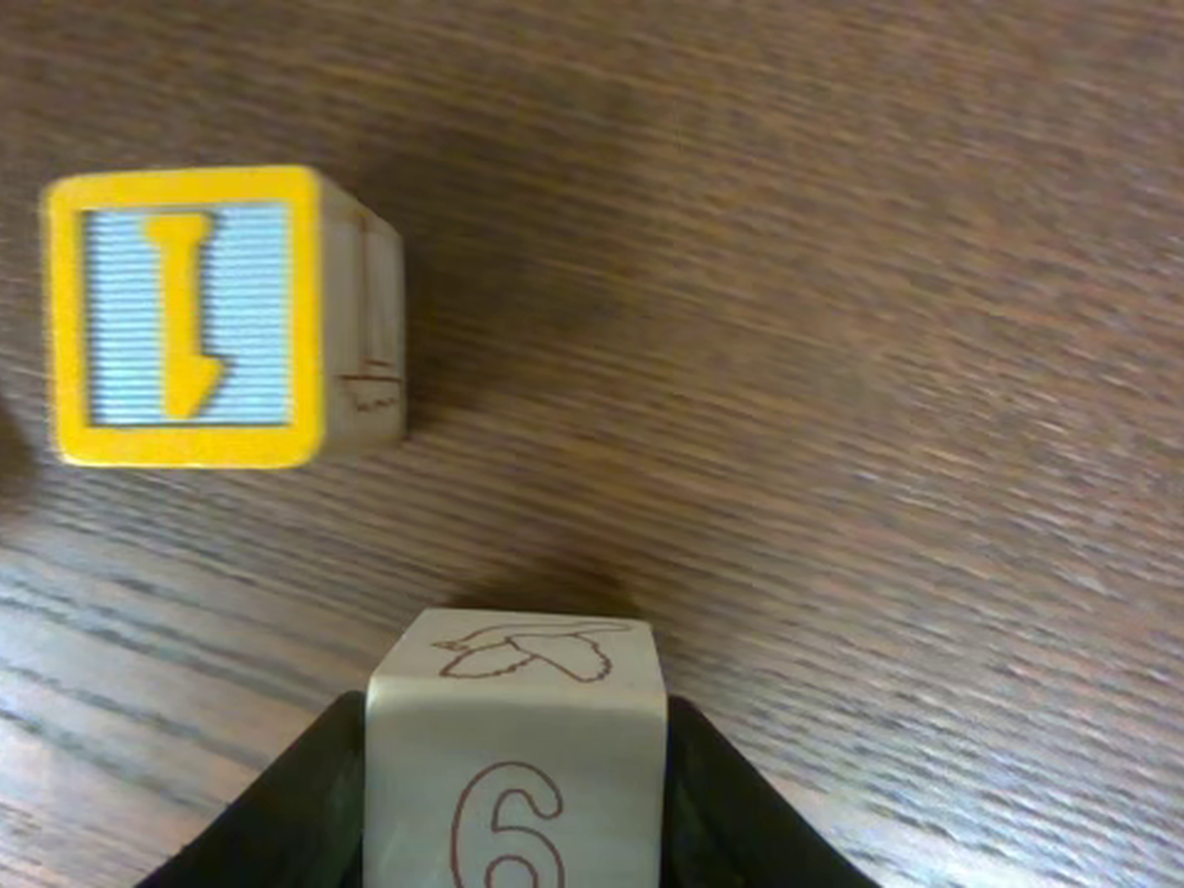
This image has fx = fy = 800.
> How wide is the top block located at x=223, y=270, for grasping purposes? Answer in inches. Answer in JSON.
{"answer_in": 1.6}
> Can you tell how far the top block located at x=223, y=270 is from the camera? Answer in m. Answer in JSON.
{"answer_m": 0.080}
